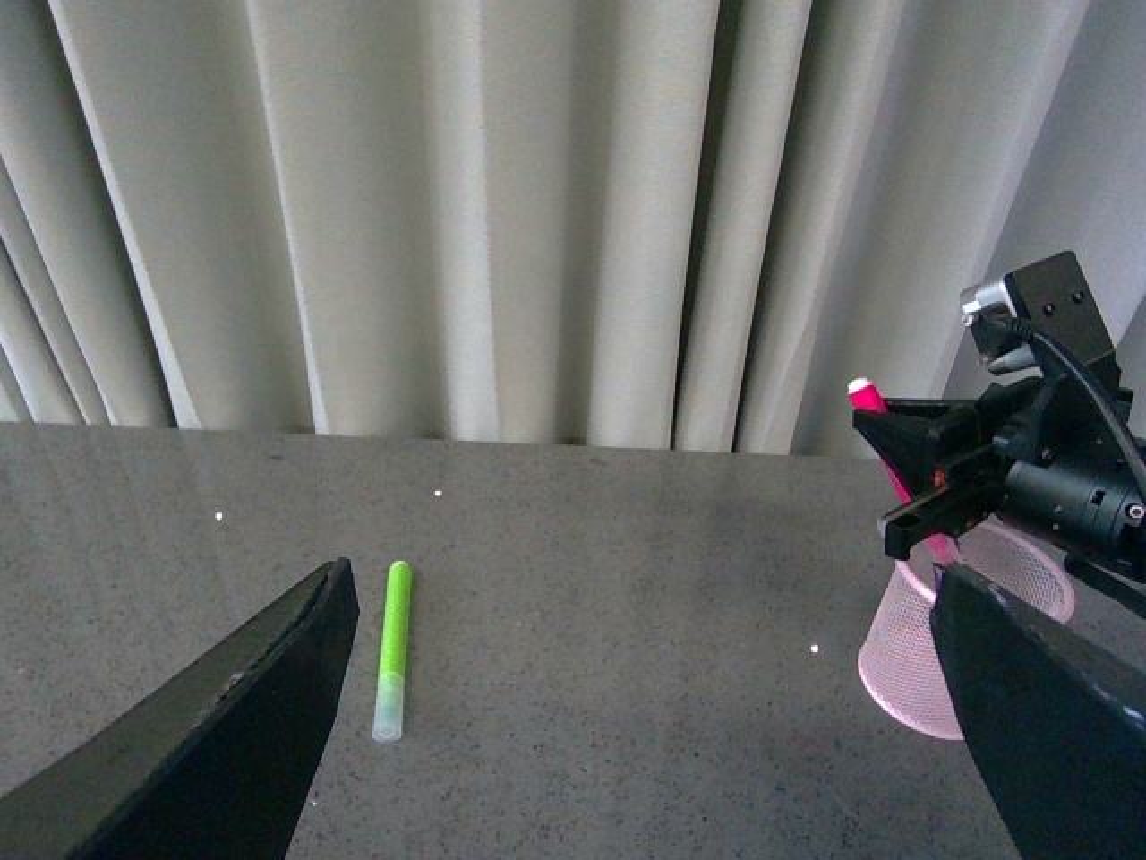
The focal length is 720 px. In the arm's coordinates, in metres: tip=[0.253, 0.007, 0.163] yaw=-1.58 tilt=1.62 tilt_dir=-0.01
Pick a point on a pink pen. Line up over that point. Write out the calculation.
Pink pen: pixel (867, 400)
Going straight down, the gripper lands: below the image
Offset right in the image ≈ 0.131 m
Offset up in the image ≈ 0.224 m
Image right, in the arm's axes = (cos(yaw), sin(yaw)) = (cos(-1.58), sin(-1.58)) = (-0.009, -1.000)
Image up, in the arm's axes = (-sin(yaw), cos(yaw)) = (1.000, -0.009)
Move = offset right × image right + offset up × image up = 0.131 × (-0.009, -1.000) + 0.224 × (1.000, -0.009) = (0.223, -0.133) m
Target = tip + move = (0.253, 0.007) + (0.223, -0.133) = (0.476, -0.126) m
Distance to move = √(0.223² + (-0.133)²) = 0.260 m
Lined up before the move (within 0.02 m)? 0.260 ≥ 0.02, so no
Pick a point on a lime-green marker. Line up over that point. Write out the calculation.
Lime-green marker: pixel (389, 651)
Going straight down, the gripper lands: below the image
Offset right in the image ≈ -0.112 m
Offset up in the image ≈ 0.244 m
Image right, in the arm's axes = (cos(yaw), sin(yaw)) = (cos(-1.58), sin(-1.58)) = (-0.009, -1.000)
Image up, in the arm's axes = (-sin(yaw), cos(yaw)) = (1.000, -0.009)
Move = offset right × image right + offset up × image up = -0.112 × (-0.009, -1.000) + 0.244 × (1.000, -0.009) = (0.245, 0.110) m
Target = tip + move = (0.253, 0.007) + (0.245, 0.110) = (0.498, 0.117) m
Distance to move = √(0.245² + 0.110²) = 0.269 m
Lined up before the move (within 0.02 m)? 0.269 ≥ 0.02, so no
